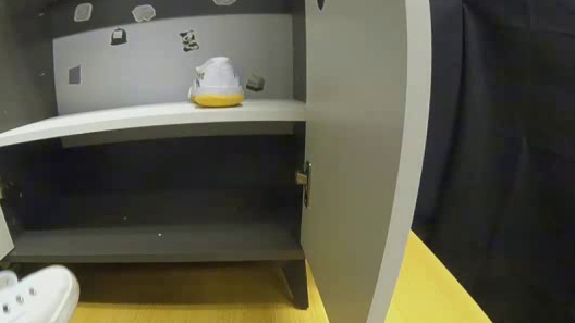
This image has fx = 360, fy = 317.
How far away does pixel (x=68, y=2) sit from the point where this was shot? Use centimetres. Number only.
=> 56.3
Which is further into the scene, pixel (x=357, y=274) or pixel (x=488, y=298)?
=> pixel (x=488, y=298)
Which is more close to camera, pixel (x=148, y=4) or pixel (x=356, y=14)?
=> pixel (x=356, y=14)
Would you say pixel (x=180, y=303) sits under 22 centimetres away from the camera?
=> no
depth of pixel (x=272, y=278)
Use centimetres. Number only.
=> 59.4
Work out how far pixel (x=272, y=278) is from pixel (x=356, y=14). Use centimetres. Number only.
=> 51.6
